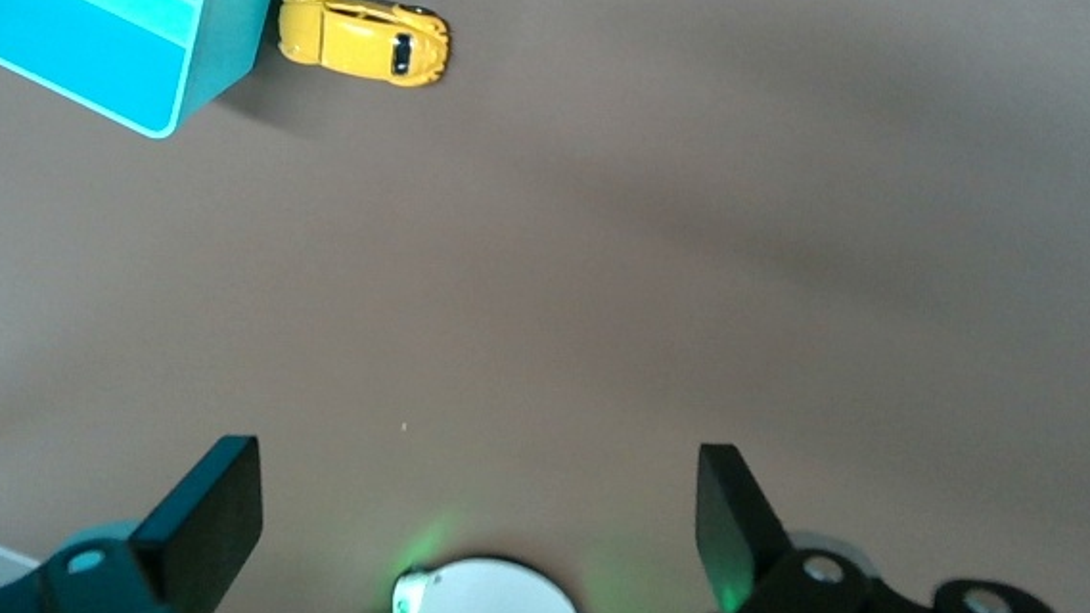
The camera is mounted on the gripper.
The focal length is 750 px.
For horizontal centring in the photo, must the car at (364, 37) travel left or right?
right

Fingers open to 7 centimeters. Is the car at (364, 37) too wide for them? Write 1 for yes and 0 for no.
0

